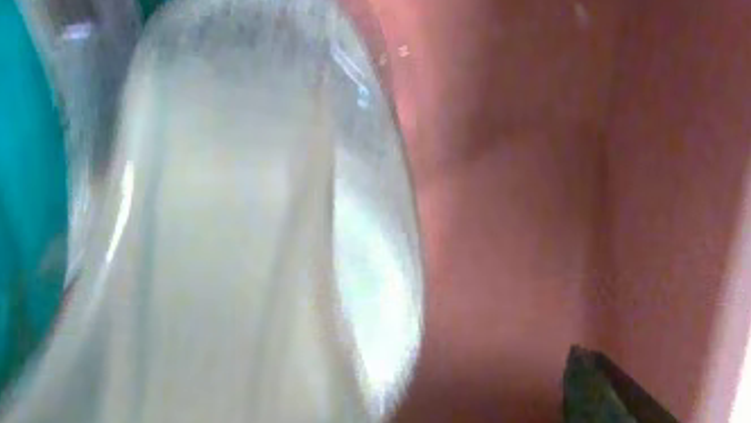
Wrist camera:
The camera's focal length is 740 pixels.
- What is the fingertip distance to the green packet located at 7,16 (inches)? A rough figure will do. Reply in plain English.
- roughly 3in
